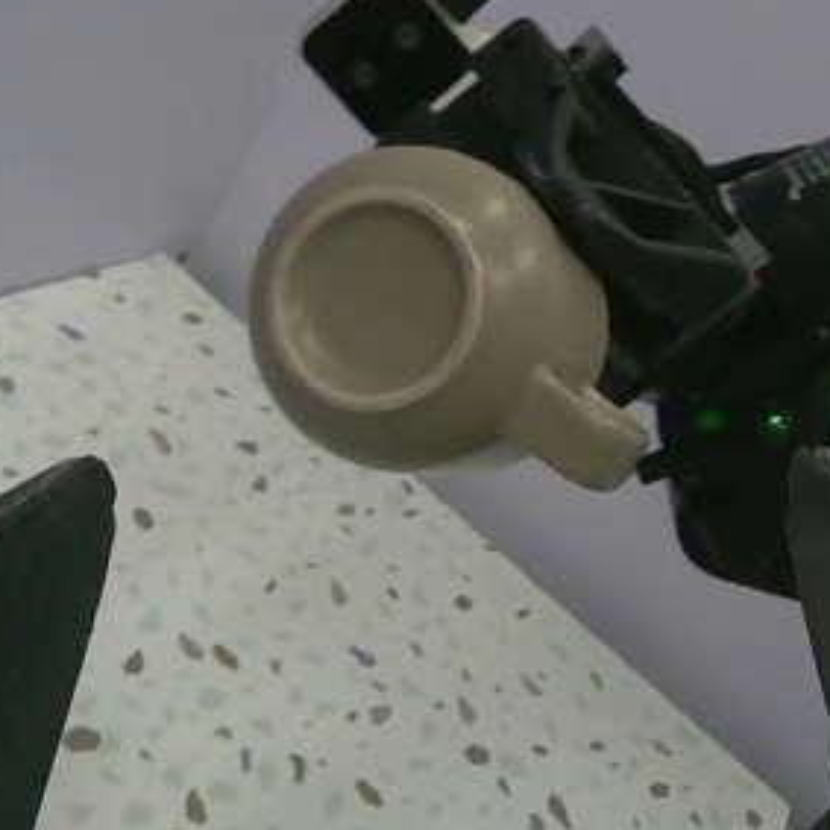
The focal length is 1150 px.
### How far off is the beige cup @ (x=426, y=321) from whoever took this picture?
[1] 128 mm
[2] 199 mm
[3] 82 mm
[2] 199 mm

### Does the beige cup @ (x=426, y=321) surpass 50 mm in width?
[1] No
[2] Yes
[2] Yes

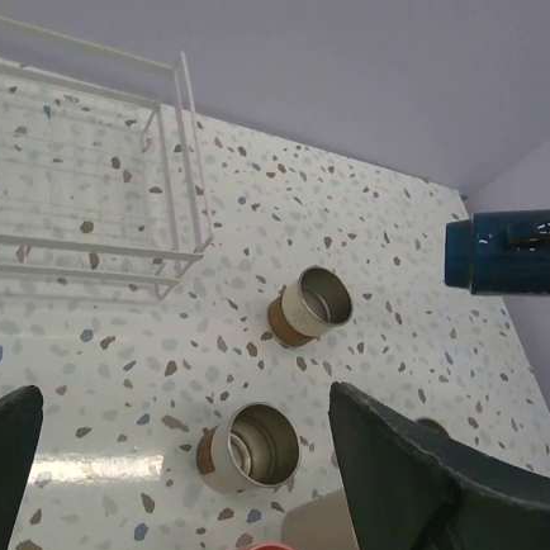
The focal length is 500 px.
### How far off is the brown cup @ (x=325, y=300) from whoever took this picture?
[1] 610 mm
[2] 2921 mm
[3] 278 mm
[4] 1334 mm
[1] 610 mm

### Does the brown cup @ (x=325, y=300) surpass 50 mm in width?
[1] No
[2] Yes
[2] Yes

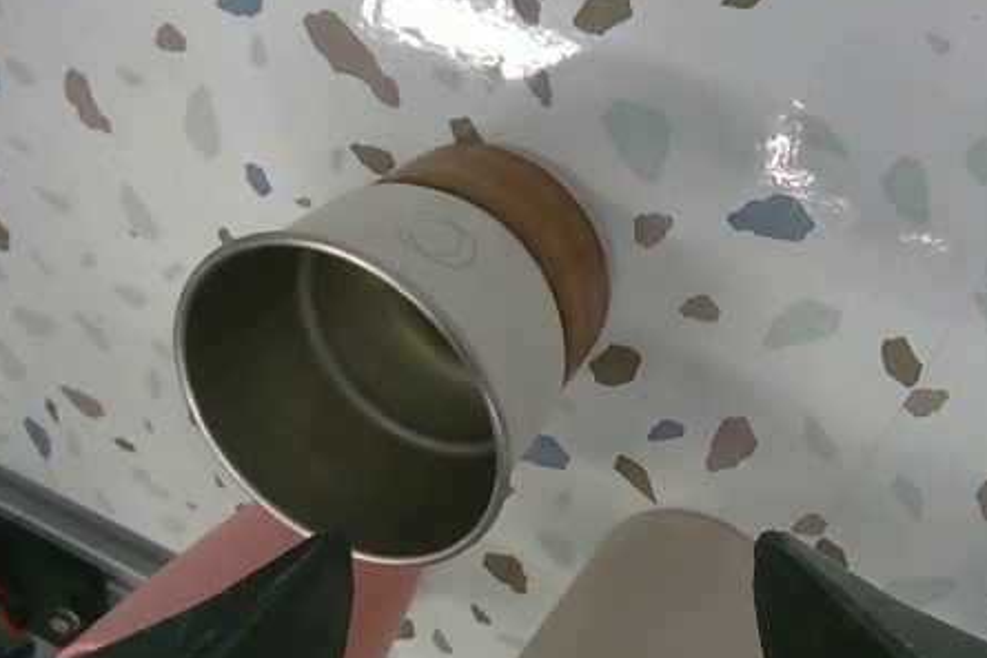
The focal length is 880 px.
### How far off is the beige cup @ (x=375, y=351) from whoever took this picture?
[1] 320 mm
[2] 161 mm
[3] 227 mm
[3] 227 mm

